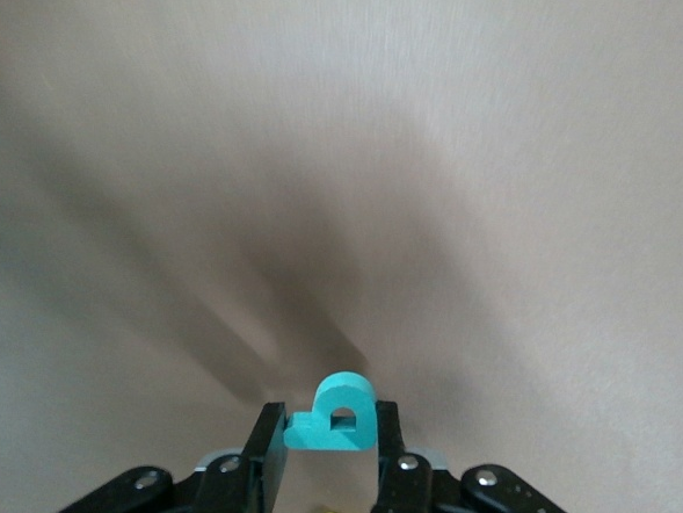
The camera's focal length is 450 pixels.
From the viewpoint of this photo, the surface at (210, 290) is 6in away.
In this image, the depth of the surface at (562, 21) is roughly 5in.
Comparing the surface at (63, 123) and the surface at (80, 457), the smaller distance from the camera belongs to the surface at (63, 123).
